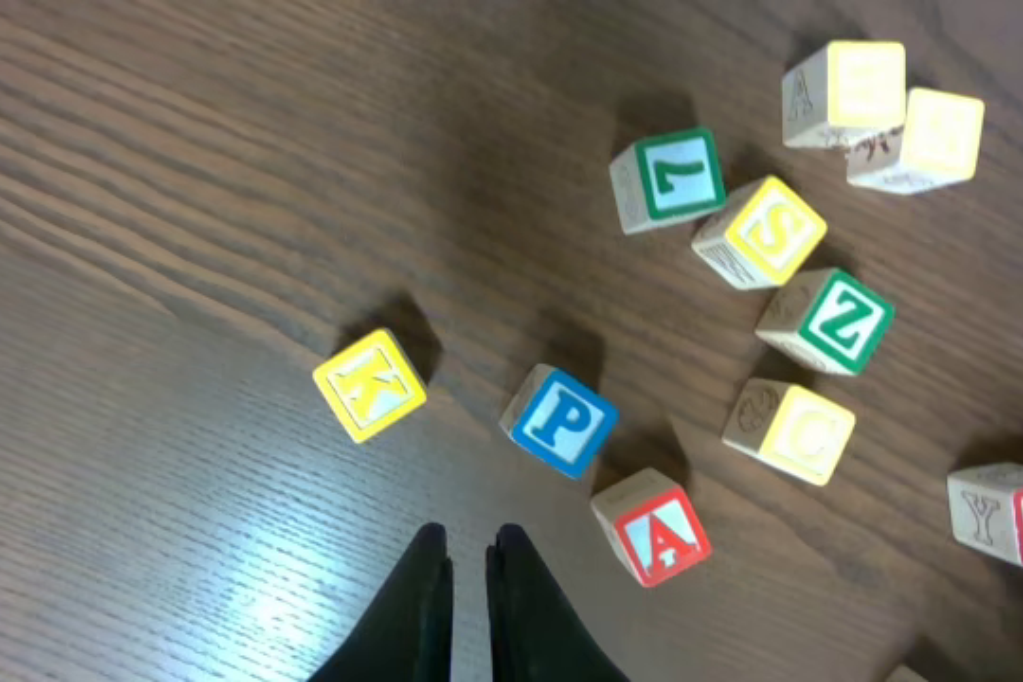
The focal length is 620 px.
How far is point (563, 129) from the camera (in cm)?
24.9
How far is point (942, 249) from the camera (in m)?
0.263
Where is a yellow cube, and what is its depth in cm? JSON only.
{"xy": [370, 385], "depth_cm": 21.5}
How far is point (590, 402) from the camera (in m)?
0.222
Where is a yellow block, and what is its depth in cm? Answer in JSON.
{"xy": [811, 427], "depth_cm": 22.8}
